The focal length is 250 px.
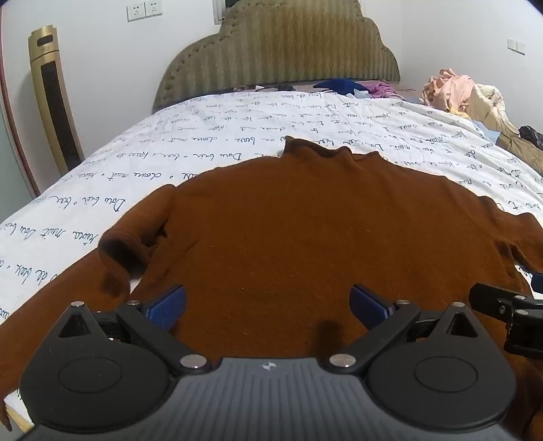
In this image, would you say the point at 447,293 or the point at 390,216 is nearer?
the point at 447,293

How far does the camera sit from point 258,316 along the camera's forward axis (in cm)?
18.0

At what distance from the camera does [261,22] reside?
1.072 metres

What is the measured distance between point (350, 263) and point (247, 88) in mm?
1276

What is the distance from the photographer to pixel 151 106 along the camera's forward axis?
1.074 metres

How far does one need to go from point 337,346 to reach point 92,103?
1.322 m

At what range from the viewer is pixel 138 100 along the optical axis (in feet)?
3.349

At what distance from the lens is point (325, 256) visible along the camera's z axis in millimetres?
223

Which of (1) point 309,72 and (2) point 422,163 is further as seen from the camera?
(1) point 309,72

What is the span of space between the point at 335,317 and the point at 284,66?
1.516 meters

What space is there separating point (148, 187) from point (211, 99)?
19.75 inches

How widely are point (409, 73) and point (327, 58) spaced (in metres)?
1.099

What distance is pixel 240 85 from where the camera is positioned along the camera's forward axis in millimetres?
1233

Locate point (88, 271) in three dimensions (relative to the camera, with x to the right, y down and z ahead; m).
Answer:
(-0.176, 0.045, 0.201)

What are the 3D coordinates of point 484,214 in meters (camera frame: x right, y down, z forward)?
(0.307, -0.015, 0.263)

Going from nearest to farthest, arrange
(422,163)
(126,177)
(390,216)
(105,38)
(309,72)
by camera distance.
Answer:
1. (390,216)
2. (126,177)
3. (422,163)
4. (105,38)
5. (309,72)

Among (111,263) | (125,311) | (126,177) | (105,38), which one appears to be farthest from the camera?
(105,38)

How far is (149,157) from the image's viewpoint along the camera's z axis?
1.298ft

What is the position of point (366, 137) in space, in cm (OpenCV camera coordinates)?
(20.2, -18.2, 47.6)

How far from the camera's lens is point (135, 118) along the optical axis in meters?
1.062

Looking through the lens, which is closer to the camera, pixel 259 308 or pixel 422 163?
pixel 259 308

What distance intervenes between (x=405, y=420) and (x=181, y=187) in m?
0.334

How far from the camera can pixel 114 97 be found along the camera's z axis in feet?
3.098
